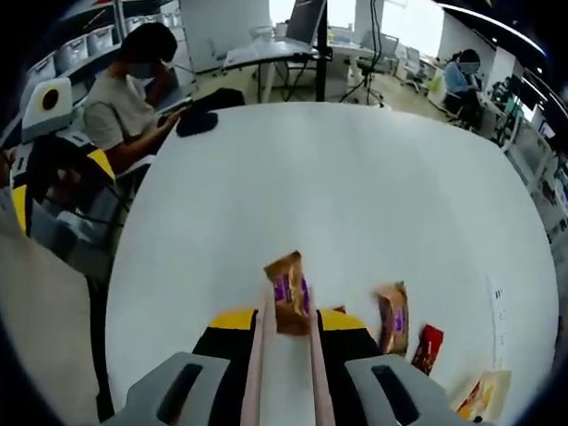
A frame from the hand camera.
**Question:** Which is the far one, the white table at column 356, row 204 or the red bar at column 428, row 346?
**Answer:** The white table

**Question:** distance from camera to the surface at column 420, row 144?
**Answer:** 12.9 in

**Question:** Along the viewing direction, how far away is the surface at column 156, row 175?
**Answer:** 11.7 in

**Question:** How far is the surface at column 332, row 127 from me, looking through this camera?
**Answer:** 13.7 in

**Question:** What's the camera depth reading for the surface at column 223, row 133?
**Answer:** 13.8 in

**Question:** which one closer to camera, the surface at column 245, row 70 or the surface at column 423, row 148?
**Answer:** The surface at column 423, row 148

